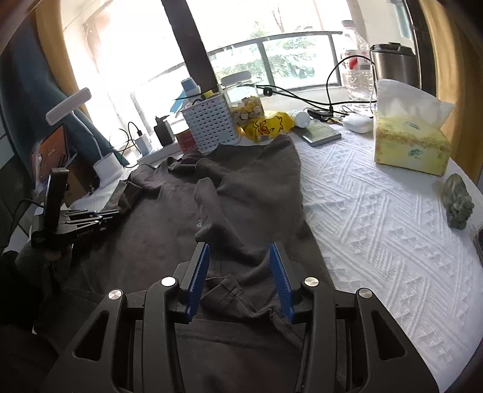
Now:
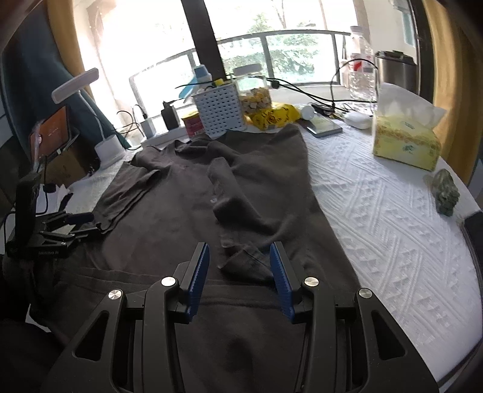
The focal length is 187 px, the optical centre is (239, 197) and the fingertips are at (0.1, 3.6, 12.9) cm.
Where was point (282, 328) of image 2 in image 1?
[259, 369]
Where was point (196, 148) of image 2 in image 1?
[186, 166]
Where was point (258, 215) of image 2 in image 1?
[241, 244]
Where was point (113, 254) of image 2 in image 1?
[106, 278]
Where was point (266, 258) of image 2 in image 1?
[245, 292]
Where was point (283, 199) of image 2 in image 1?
[270, 224]
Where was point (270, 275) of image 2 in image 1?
[247, 312]
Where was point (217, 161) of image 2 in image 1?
[202, 182]
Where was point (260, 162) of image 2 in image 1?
[248, 180]
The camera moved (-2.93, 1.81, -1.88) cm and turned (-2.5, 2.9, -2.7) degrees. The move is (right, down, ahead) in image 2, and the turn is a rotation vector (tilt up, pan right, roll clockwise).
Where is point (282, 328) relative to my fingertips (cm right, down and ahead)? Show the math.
In image 1: (259, 369)
Lens distortion: too large to triangulate
Depth ≈ 11.3 cm
Right of the camera ≈ 3.3 cm
Down from the camera ≈ 9.9 cm
Offset = (right, down, depth) - fingertips = (3.3, 9.9, 11.3) - (0.1, 3.6, 12.9) = (3.2, 6.3, -1.6) cm
Between the fingers? no
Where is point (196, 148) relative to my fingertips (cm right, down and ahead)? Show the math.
In image 1: (186, 166)
Lens distortion: small
With the camera's turn undone = (186, 166) rotated by (2.5, -2.9, 2.7) degrees = (177, 154)
Shift in x = 177 - 196 = -19 px
Pixels from centre = 177 - 239 = -62 px
Depth = (focal length · move right - pixels from centre · move ahead) / shift = (187 · (-2.93) - (-62) · (-1.88)) / (-19) = (-547.91 - 116.56) / (-19) = -664.47 / (-19) = 35.0 cm
Right of the camera ≈ -8.4 cm
Down from the camera ≈ -9.5 cm
Offset = (right, down, depth) - fingertips = (-8.4, -9.5, 35.0) - (0.1, 3.6, 12.9) = (-8.5, -13.1, 22.1) cm
Between the fingers? no
